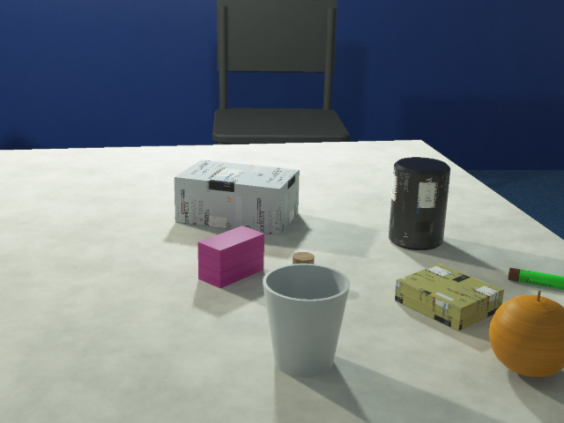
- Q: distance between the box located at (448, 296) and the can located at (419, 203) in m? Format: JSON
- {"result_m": 0.192}
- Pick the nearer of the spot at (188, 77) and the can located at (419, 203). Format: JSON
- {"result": "can located at (419, 203)"}
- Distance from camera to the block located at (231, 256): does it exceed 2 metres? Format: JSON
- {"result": false}
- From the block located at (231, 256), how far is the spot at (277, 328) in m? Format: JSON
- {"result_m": 0.201}
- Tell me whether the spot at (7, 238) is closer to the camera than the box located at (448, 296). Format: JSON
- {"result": false}
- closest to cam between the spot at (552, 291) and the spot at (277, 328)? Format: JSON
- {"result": "spot at (277, 328)"}
